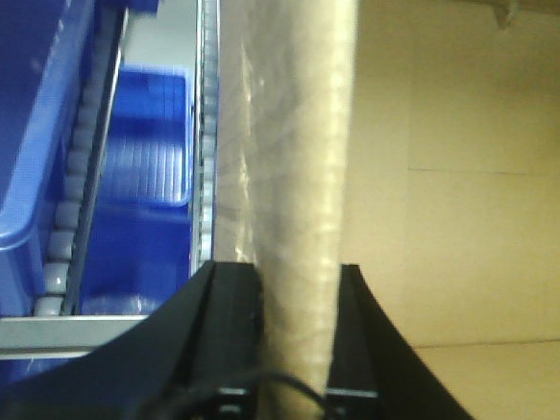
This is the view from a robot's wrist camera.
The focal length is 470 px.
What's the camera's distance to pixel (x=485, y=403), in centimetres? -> It's 28.5cm away.
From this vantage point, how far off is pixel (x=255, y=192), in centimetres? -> Close to 11.9cm.
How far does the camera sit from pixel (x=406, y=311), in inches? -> It's roughly 13.4in from the lens.
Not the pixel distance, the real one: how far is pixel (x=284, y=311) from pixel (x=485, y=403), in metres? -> Close to 0.248m.
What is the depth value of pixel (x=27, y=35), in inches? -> 21.7in.
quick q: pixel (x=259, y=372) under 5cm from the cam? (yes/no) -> No.
